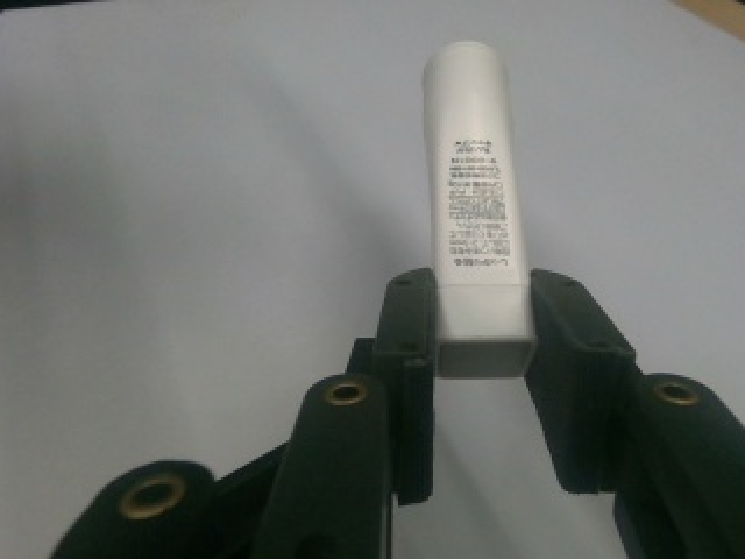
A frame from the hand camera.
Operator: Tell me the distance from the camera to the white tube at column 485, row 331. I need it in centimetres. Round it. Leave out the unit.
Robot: 8
